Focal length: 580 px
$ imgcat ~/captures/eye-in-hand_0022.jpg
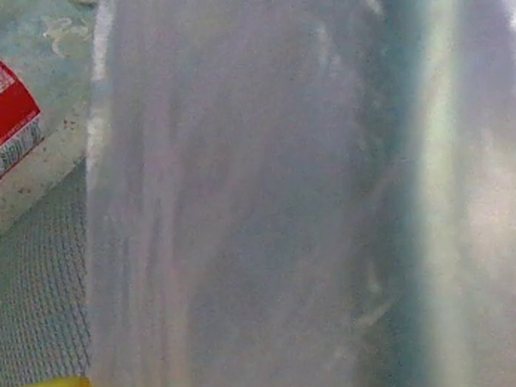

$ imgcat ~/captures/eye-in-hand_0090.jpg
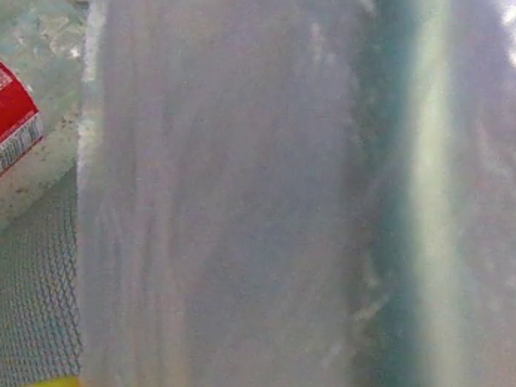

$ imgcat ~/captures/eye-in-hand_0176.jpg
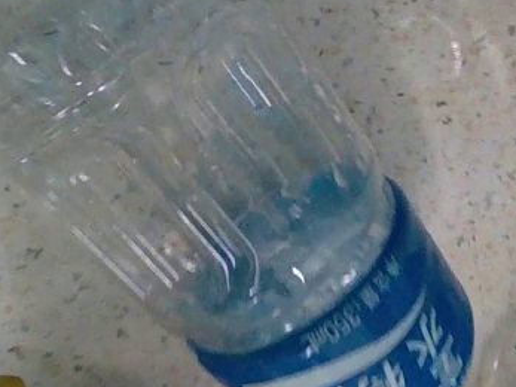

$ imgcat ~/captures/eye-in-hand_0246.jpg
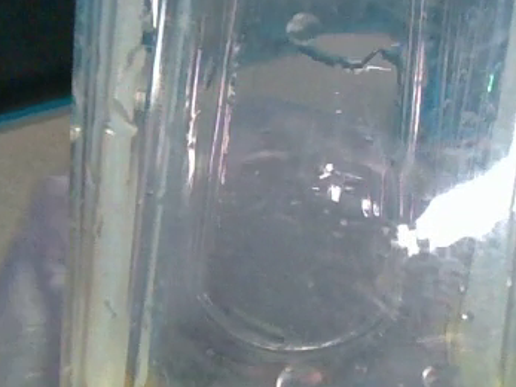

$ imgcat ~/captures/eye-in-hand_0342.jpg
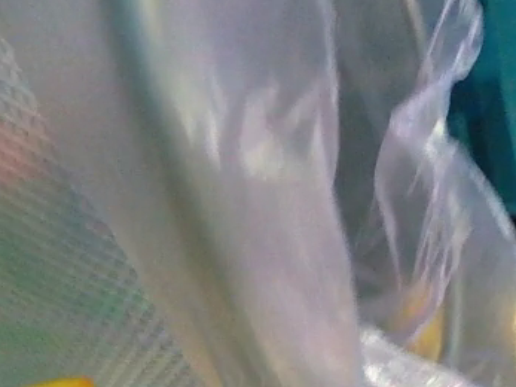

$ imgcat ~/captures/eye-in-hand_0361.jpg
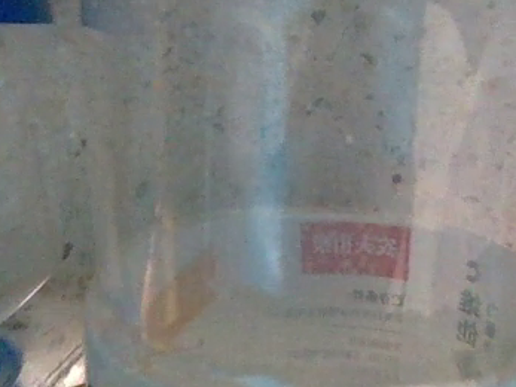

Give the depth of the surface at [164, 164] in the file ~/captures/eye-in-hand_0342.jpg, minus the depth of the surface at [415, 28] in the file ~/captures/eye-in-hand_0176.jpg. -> -9.0 centimetres
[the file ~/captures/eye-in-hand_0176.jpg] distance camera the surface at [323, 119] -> 11.0 centimetres
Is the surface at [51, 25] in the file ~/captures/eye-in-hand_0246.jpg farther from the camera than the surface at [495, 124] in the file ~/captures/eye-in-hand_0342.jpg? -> no
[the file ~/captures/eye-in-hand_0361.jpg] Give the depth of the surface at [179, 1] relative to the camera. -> 10.9 centimetres
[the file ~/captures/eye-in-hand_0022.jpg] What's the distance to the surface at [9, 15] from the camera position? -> 27.7 centimetres
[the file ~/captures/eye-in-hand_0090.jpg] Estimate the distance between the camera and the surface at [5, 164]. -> 25.8 centimetres
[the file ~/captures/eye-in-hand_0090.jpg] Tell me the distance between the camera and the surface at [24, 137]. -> 26.3 centimetres
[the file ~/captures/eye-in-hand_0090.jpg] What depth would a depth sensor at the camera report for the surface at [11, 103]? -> 25.1 centimetres
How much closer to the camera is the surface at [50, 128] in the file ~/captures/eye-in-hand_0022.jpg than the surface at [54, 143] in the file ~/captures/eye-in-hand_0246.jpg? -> 35.2 centimetres
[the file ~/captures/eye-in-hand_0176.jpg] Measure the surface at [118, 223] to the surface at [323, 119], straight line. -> 4.2 centimetres
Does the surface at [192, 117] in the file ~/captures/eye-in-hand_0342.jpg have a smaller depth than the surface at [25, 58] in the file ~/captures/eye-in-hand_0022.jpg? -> yes
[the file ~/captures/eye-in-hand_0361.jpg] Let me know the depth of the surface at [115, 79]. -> 11.1 centimetres
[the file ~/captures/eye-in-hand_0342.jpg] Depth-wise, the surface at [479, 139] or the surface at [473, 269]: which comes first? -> the surface at [473, 269]
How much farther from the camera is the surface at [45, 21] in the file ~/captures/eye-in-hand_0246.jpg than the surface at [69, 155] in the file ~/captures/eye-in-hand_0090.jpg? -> 27.7 centimetres
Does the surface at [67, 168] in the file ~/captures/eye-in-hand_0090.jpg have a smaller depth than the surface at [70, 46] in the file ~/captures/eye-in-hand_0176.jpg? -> no
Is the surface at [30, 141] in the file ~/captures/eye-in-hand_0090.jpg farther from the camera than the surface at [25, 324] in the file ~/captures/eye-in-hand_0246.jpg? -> no
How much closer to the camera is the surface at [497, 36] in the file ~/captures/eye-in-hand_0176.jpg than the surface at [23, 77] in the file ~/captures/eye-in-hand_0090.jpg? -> 6.1 centimetres
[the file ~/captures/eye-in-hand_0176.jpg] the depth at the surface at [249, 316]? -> 11.3 centimetres
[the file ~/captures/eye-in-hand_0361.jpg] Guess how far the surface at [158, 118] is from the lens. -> 11.2 centimetres
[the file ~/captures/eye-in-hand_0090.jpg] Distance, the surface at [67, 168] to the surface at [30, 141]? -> 5.4 centimetres
